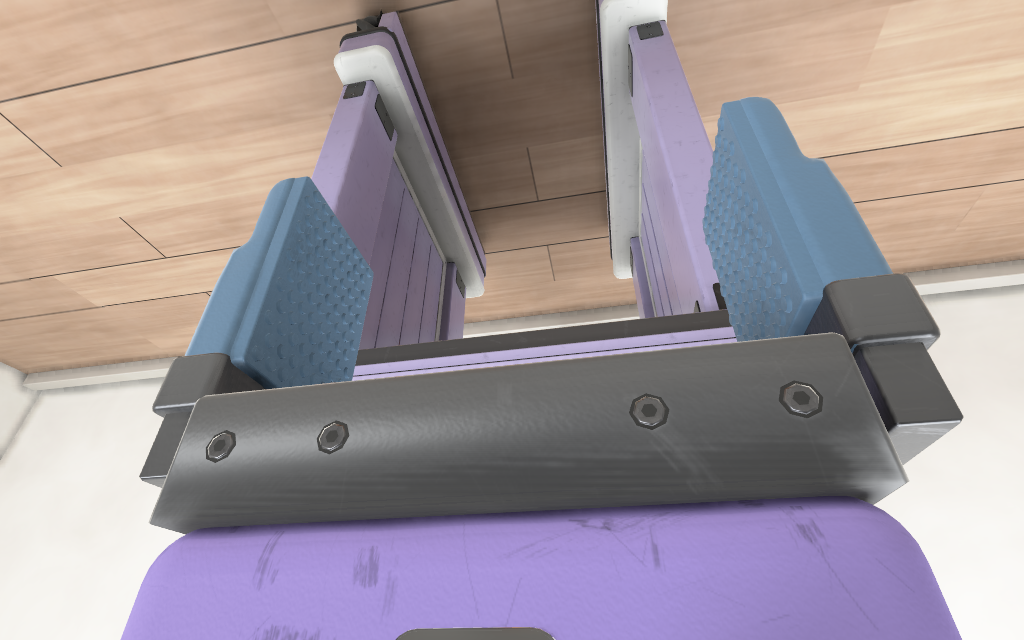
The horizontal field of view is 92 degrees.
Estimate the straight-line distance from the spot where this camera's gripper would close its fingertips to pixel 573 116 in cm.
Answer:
114.8

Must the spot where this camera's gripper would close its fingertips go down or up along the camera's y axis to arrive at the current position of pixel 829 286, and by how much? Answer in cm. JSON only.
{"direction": "down", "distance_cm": 2.5}

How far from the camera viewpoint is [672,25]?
1.01 m

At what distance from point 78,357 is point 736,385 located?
276.2cm

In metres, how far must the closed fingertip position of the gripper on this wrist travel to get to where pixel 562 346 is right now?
0.34

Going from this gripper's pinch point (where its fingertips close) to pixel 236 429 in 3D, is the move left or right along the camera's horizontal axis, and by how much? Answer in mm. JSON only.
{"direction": "left", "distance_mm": 42}

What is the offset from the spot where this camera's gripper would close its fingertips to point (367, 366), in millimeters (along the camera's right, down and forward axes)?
(-143, 76, 359)

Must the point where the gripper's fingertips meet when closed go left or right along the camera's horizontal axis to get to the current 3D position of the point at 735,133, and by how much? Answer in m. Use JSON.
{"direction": "right", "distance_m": 0.043}

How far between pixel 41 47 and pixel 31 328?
1372 mm

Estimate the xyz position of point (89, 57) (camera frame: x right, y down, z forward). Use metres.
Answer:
(-0.903, -0.561, 1.061)

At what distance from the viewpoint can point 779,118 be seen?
0.10 metres

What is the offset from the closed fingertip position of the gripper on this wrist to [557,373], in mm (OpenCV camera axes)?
(5, 38, -60)

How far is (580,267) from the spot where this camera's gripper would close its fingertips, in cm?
151.6

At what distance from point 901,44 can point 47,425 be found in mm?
3203

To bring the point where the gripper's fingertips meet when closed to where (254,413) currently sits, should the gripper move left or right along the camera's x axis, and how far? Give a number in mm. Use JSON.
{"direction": "left", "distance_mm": 40}

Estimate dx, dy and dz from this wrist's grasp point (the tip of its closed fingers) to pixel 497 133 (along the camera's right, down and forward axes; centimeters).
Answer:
(-3.7, -42.5, 108.4)

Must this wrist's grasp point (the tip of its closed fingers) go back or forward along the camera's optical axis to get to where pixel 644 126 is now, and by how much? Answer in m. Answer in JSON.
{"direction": "forward", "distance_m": 0.639}

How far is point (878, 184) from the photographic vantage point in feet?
4.39

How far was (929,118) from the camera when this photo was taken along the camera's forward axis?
1.18 m

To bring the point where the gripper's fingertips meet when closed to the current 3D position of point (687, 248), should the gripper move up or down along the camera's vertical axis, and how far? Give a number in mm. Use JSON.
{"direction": "up", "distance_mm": 48}
